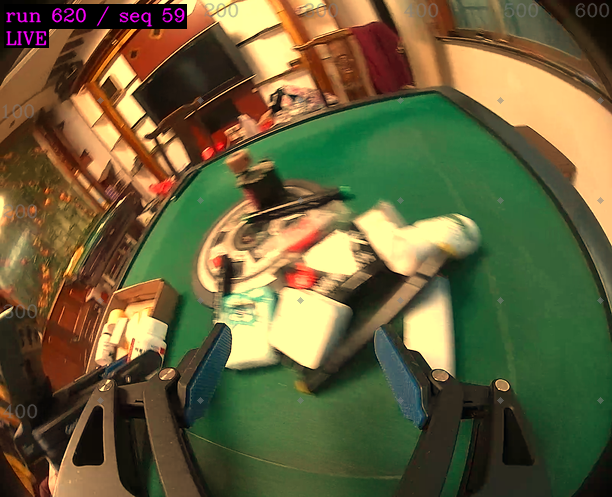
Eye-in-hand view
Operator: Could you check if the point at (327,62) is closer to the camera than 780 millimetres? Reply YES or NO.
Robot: NO
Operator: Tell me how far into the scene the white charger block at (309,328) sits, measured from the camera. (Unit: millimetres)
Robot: 166 millimetres
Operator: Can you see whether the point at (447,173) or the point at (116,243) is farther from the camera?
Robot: the point at (116,243)
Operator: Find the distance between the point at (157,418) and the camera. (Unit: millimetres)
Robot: 50 millimetres
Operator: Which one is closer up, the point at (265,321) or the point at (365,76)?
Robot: the point at (265,321)
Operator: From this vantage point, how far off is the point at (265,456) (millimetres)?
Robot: 144 millimetres
